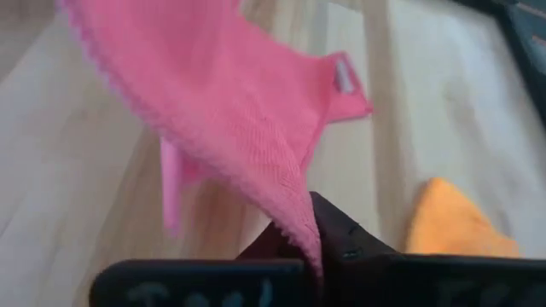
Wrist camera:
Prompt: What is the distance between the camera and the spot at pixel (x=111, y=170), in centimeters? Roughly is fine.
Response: 17 cm

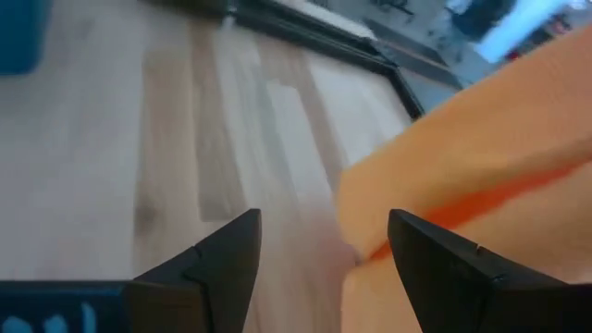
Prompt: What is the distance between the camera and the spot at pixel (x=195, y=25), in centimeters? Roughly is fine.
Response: 35 cm

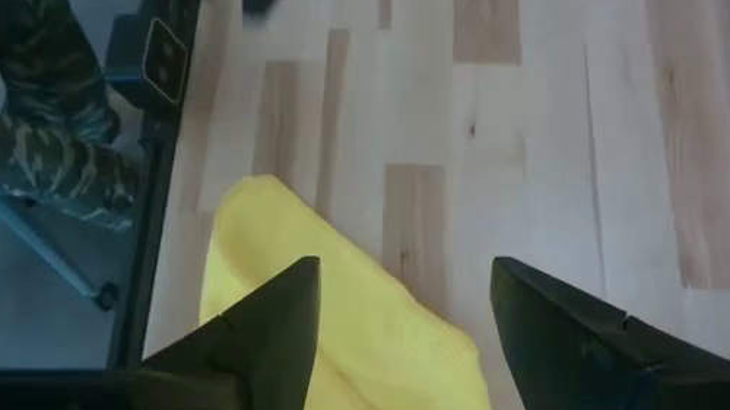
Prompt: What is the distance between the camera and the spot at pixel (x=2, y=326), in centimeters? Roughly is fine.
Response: 110 cm

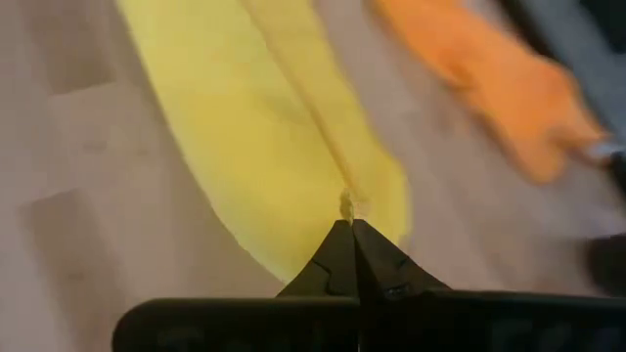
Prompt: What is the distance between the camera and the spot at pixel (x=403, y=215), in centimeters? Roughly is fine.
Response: 30 cm

